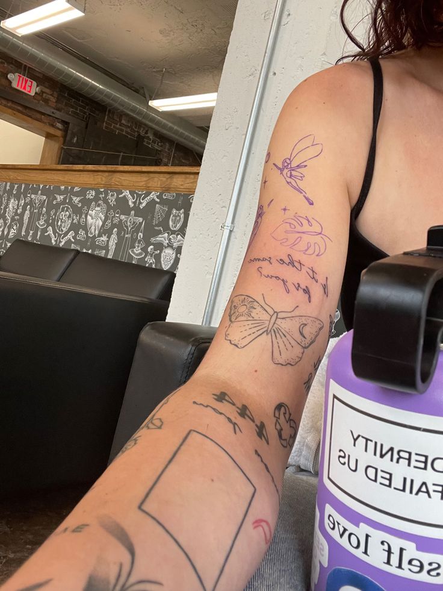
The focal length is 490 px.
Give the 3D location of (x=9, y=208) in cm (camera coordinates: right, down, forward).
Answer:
(-209, -86, 488)

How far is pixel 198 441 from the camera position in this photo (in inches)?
14.1

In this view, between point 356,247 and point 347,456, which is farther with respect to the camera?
point 356,247

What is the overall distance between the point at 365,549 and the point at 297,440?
59 centimetres

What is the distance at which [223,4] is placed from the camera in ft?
17.4

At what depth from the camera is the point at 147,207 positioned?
337cm

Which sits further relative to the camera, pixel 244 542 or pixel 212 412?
pixel 212 412

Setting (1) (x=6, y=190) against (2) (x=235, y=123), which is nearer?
(2) (x=235, y=123)

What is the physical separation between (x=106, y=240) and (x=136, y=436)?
3.48m

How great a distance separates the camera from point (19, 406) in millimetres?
1420

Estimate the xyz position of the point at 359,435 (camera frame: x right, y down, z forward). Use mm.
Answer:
(78, 79, 280)

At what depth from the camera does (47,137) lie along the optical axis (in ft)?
27.3

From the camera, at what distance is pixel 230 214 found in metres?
1.55

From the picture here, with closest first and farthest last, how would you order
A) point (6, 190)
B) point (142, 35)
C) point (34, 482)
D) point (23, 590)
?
point (23, 590)
point (34, 482)
point (6, 190)
point (142, 35)

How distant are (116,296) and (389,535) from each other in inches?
57.1

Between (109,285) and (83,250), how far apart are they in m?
1.34

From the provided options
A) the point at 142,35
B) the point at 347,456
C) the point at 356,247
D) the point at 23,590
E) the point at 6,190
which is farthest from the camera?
the point at 142,35

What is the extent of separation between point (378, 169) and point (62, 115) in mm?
8551

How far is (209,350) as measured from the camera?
515mm

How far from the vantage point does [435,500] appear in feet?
0.85

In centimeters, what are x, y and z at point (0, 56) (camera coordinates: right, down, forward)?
(-336, -362, 750)

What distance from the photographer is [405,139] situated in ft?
2.29

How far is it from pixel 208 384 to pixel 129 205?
3.23 metres
